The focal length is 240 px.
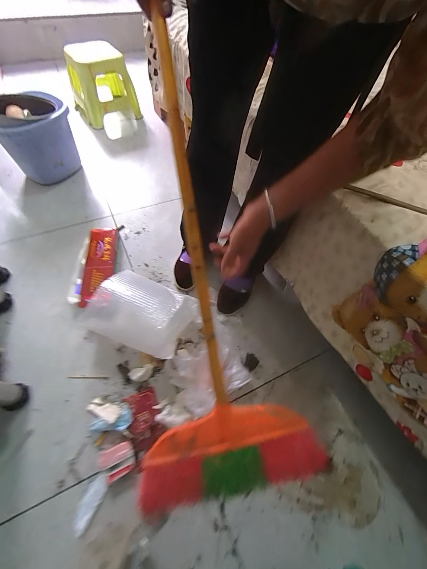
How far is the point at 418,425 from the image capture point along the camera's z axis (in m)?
0.472

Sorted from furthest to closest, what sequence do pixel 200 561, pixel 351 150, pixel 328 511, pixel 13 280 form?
pixel 13 280
pixel 328 511
pixel 200 561
pixel 351 150

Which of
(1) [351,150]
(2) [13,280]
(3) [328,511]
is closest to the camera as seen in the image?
(1) [351,150]

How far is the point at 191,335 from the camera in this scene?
0.740m

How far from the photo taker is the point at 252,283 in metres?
0.806

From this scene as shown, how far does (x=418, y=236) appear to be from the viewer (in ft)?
1.475

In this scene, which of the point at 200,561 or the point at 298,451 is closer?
the point at 298,451

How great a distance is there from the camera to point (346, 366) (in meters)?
0.716

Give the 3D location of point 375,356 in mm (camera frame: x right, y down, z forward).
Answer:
(353, 157, 527)

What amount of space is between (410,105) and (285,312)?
0.636m

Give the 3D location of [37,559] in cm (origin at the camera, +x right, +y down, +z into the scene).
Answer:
(-34.3, 53.7, 47.2)

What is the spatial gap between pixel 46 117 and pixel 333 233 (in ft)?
3.359

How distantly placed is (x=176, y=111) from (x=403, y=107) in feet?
0.959

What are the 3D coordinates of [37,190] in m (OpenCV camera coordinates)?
(-0.711, -0.382, 0.982)

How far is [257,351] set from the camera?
73.6cm

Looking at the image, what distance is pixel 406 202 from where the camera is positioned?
1.628 ft

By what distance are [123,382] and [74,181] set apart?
2.865 ft

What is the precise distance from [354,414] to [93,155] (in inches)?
72.19

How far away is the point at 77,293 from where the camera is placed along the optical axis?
737mm

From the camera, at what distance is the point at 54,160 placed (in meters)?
0.928

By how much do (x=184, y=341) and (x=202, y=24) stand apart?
2.289ft

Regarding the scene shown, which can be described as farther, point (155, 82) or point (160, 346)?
point (155, 82)

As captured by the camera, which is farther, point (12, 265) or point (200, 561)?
point (12, 265)
